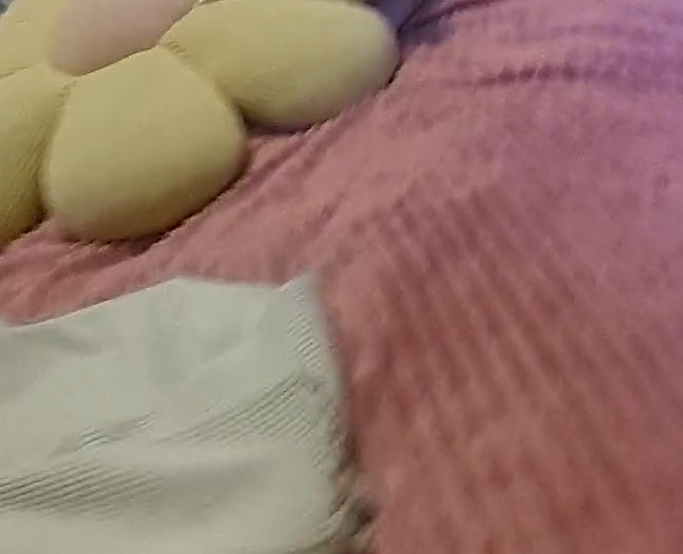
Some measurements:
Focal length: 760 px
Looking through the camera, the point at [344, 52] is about 58.8 cm away.
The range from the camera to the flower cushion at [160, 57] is 60.9 cm.
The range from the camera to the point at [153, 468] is 29.8 cm.
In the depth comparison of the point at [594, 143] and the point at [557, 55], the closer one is the point at [594, 143].
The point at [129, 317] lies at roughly 40.2 cm from the camera.
